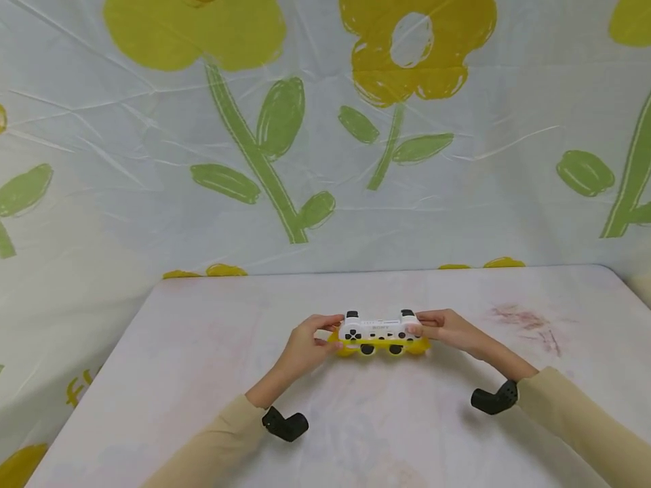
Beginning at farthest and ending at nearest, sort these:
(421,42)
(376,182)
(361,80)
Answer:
(376,182) > (361,80) > (421,42)

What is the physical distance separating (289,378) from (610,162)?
0.614 m

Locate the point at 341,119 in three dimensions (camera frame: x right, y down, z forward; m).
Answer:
(0.024, -0.205, 0.474)

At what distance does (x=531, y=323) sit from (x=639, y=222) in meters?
0.293

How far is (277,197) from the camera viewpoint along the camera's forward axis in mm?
592

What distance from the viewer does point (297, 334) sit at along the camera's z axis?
0.477m

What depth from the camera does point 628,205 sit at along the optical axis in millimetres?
540

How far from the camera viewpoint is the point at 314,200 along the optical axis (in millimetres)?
585

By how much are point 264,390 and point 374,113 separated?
0.441 meters

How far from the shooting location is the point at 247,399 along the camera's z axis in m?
0.397

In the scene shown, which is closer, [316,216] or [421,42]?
[421,42]

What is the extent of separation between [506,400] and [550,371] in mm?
67

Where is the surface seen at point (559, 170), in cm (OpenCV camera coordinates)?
(39.1, -13.5, 50.7)

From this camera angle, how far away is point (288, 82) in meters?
0.451

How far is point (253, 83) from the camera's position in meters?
0.462

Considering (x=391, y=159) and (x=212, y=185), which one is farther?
(x=212, y=185)

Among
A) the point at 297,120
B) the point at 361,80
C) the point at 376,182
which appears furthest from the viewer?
the point at 376,182

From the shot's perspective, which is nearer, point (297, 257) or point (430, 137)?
point (430, 137)

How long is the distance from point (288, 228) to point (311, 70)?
1.011 feet

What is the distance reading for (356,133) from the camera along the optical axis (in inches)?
19.09

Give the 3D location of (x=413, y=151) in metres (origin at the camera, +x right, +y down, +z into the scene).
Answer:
(0.139, -0.161, 0.495)

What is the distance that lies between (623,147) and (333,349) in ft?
1.882

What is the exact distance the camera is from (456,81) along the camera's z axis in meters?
0.420
